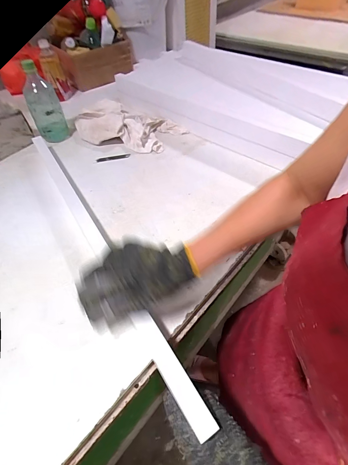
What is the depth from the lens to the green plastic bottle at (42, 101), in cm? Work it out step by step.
Edge pixels: (23, 60), (59, 142)
Physical size across the line of sight: about 27.2 cm
Size in the image = sqrt((59 - 23)^2 + (142 - 60)^2) = 90 px
Focal length: about 270 px
Depth = focal length * physical size / size in the image = 270 * 27.2 / 90 = 81.6 cm
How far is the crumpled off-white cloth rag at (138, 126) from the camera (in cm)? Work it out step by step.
Edge pixels: (79, 114), (187, 134)
Physical size across the line of sight: about 34.0 cm
Size in the image = sqrt((187 - 79)^2 + (134 - 114)^2) = 110 px
Depth = focal length * physical size / size in the image = 270 * 34.0 / 110 = 83.5 cm
